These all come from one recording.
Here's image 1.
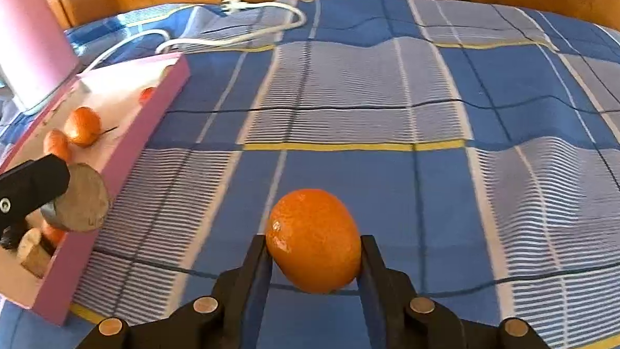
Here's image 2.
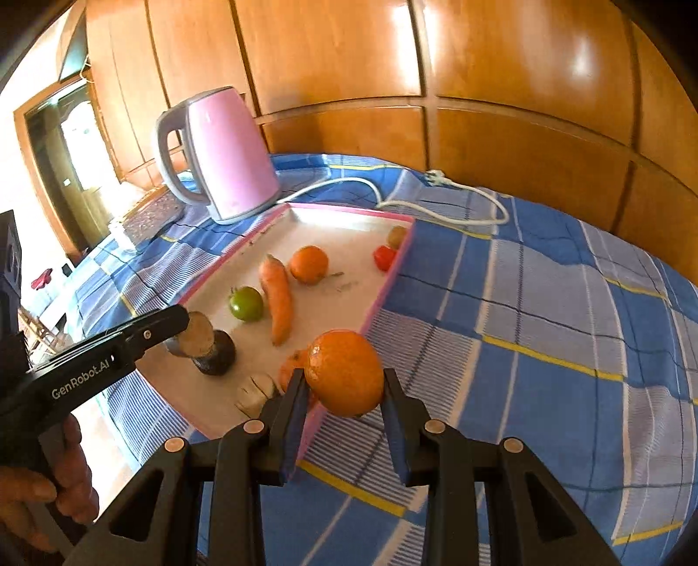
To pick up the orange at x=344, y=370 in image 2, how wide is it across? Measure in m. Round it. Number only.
0.03
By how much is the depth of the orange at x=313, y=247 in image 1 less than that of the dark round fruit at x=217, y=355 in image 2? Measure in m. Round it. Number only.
0.10
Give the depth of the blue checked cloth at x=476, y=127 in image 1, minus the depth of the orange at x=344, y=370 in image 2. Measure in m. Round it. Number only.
0.12
